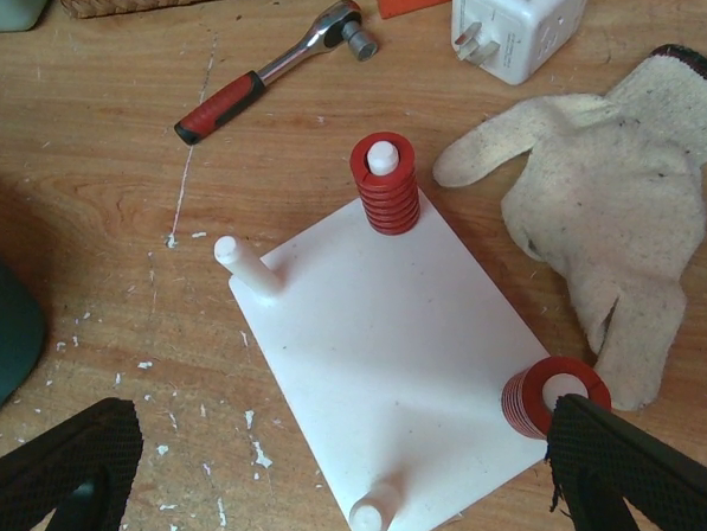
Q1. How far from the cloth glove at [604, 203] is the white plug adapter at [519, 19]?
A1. About 107 millimeters

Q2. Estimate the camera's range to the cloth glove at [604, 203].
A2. About 228 millimeters

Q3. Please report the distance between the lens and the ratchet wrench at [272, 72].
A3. About 310 millimeters

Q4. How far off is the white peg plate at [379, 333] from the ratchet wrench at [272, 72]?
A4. About 194 millimeters

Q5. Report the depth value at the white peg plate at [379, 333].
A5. About 234 millimeters

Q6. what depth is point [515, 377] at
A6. About 195 millimeters

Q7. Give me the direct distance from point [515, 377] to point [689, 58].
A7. About 210 millimeters

